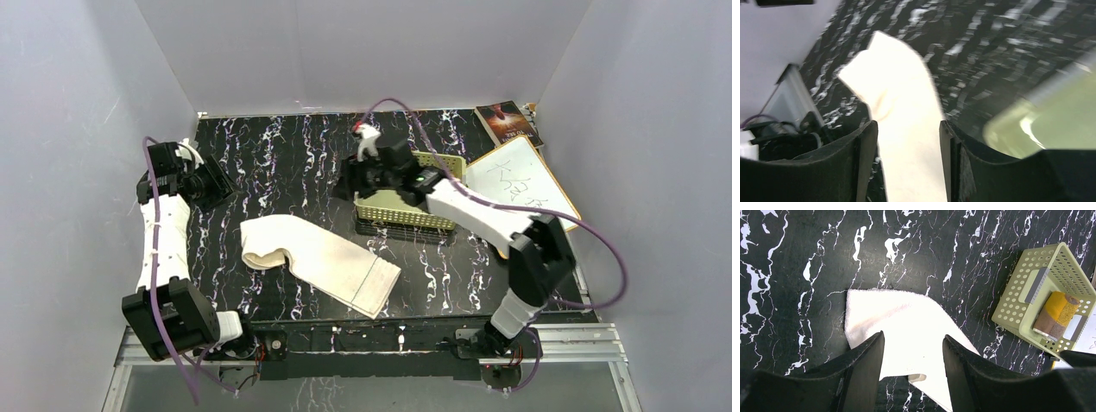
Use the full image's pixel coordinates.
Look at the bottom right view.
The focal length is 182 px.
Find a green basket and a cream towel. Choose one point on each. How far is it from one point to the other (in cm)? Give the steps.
Green basket: pixel (1009, 311), depth ≈ 40.6 cm
Cream towel: pixel (908, 321), depth ≈ 31.9 cm
Difference in the image plane ≈ 22.4 cm
Depth difference = 40.6 - 31.9 = 8.7 cm
Straight-line distance = √(difference in the image plane² + depth difference²) = √(22.4² + 8.7²) = 24.0 cm
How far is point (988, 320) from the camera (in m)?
0.445
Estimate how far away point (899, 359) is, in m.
0.299
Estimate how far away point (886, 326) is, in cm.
29.1
